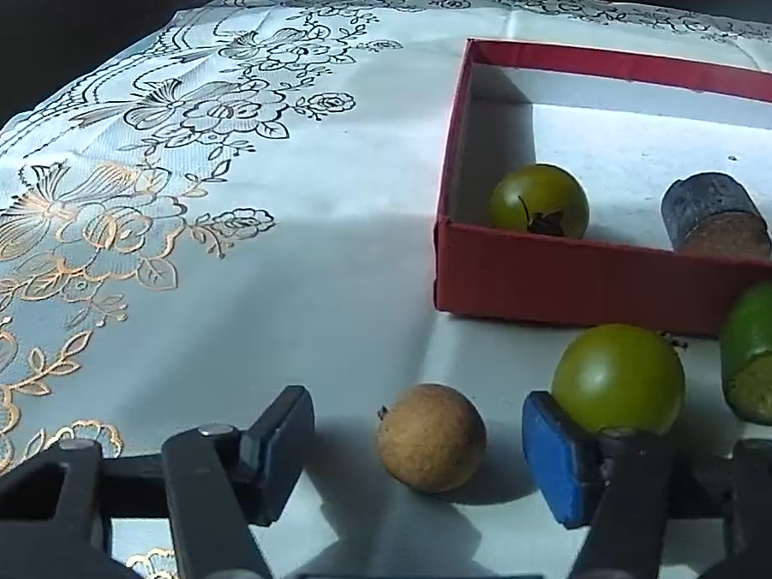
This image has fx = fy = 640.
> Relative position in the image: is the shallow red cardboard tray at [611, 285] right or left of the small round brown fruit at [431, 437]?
Right.
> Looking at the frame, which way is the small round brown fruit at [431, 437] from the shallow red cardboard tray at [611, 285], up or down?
Down.
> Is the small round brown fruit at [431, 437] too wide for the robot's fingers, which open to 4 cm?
Nope.
